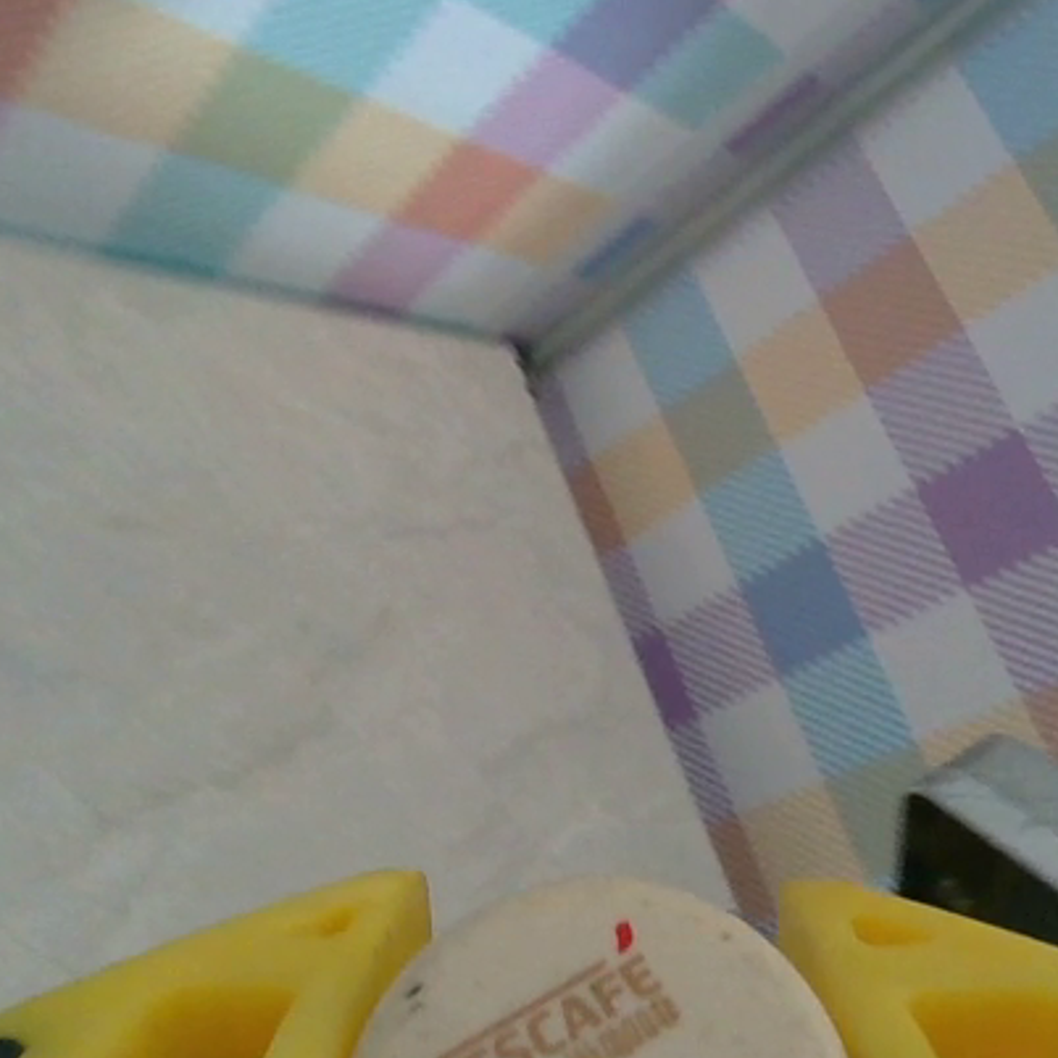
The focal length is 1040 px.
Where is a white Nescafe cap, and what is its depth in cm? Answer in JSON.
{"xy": [590, 1022], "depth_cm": 6.4}
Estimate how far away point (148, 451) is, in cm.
60.5
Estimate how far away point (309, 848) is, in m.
0.560
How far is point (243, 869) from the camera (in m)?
0.526
